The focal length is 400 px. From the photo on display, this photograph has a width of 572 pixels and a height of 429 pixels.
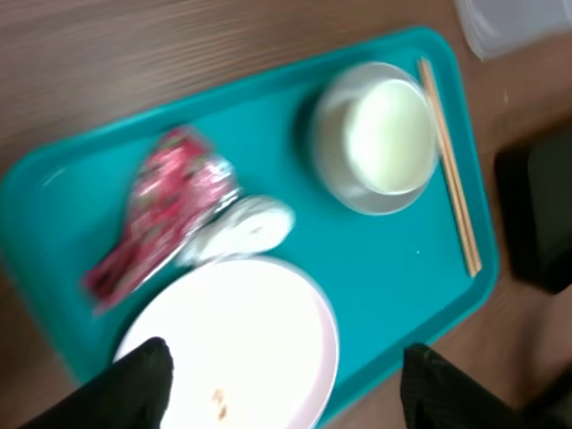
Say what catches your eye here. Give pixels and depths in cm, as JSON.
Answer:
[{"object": "large white plate", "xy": [238, 339], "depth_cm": 32.0}, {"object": "white scrap", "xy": [245, 229], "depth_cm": 28.3}, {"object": "red wrapper", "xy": [160, 210], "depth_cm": 27.1}, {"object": "cup", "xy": [392, 135], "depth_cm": 27.2}, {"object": "chopsticks", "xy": [449, 168], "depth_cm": 41.7}]

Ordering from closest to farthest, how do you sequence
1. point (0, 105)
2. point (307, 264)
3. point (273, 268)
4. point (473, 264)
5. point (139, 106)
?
point (0, 105) → point (139, 106) → point (273, 268) → point (307, 264) → point (473, 264)

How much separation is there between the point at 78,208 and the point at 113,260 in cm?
4.2

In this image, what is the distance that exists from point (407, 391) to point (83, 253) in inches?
9.57

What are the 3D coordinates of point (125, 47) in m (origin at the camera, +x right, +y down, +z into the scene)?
(-0.110, -0.114, 0.271)

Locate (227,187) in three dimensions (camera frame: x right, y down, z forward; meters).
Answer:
(-0.043, -0.020, 0.295)

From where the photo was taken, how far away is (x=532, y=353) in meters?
0.53

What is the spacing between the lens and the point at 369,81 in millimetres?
275

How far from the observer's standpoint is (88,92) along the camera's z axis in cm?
26.3

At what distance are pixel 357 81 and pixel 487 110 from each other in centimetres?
24.1

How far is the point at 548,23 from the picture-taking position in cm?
39.8

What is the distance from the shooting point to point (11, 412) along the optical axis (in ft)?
0.85

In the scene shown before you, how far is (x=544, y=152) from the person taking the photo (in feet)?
1.64

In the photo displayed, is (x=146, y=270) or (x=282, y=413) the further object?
(x=282, y=413)

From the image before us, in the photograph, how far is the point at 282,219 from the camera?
0.30 meters

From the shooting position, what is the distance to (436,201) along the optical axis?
41.9cm

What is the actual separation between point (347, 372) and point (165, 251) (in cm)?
22.3

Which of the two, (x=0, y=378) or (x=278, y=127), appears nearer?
(x=0, y=378)
